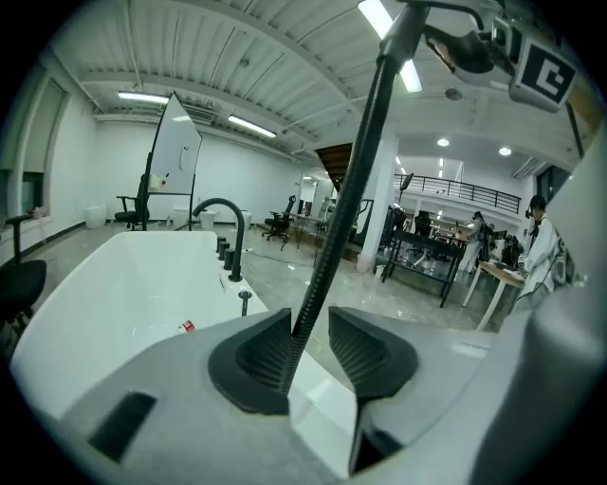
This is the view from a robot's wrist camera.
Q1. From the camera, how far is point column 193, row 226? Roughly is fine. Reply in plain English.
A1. Around 3.1 m.

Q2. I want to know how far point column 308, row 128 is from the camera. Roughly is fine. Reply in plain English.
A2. Maybe 3.1 m.

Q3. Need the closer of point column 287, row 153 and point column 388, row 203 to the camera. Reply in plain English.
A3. It's point column 388, row 203.

